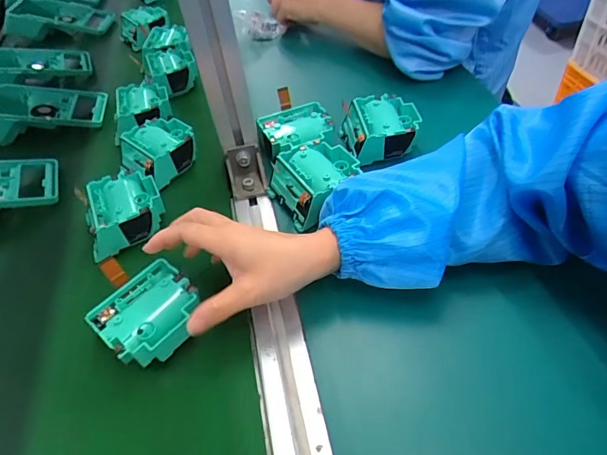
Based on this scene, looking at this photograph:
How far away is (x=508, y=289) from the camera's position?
35.7cm

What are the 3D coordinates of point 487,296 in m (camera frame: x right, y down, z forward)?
(0.153, 0.057, 0.360)

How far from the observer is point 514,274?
35.8cm

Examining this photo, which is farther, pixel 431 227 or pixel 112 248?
pixel 112 248

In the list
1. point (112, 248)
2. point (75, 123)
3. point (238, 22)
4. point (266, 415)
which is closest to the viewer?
point (266, 415)

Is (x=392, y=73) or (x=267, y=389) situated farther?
(x=392, y=73)

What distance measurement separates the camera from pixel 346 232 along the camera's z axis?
330 mm

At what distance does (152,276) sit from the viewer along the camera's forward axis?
0.353m

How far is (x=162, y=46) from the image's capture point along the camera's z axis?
658 millimetres

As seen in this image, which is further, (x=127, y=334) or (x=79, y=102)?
(x=79, y=102)

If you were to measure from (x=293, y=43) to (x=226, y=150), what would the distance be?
332mm

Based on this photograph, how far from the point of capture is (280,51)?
69.3 cm

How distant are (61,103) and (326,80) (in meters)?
0.387

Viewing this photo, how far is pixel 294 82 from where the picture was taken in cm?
67.8

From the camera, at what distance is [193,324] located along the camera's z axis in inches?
12.25

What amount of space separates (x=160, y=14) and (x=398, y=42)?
0.447 m

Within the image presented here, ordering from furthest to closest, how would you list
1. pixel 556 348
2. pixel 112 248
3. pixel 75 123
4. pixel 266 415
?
pixel 75 123 > pixel 112 248 > pixel 556 348 > pixel 266 415

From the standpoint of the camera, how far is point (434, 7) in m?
0.495

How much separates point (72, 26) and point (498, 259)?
2.792ft

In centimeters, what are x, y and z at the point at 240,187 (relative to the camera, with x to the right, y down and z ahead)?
(-6.6, -4.3, 45.8)

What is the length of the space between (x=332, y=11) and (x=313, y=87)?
0.112 m

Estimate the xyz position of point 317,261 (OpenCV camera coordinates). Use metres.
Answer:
(0.010, 0.026, 0.323)

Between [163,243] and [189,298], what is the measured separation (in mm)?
47
